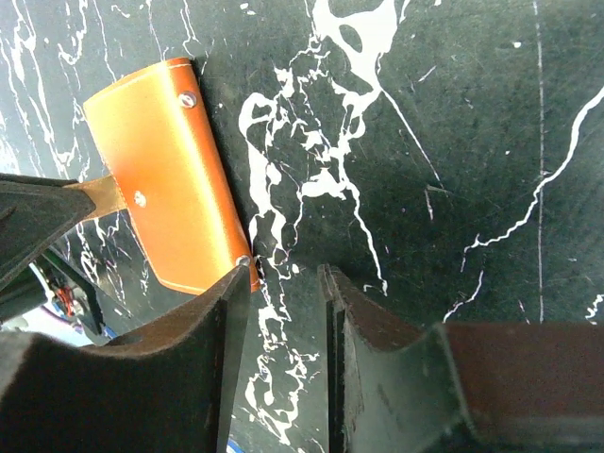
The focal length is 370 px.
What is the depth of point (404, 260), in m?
0.129
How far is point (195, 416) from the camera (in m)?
0.074
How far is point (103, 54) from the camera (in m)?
0.185
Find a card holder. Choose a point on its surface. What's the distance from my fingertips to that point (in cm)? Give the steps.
Where the fingertips would meet: at (282, 271), depth ≈ 14.9 cm
Card holder: at (165, 174), depth ≈ 16.5 cm
Ahead = object depth - fingertip depth = 16.5 - 14.9 = 1.6 cm
Right of the fingertips ≈ -5.3 cm
Down from the fingertips ≈ -4.2 cm
Distance = √(ahead² + right² + down²) = √(1.6² + (-5.3)² + (-4.2)²) = 6.9 cm
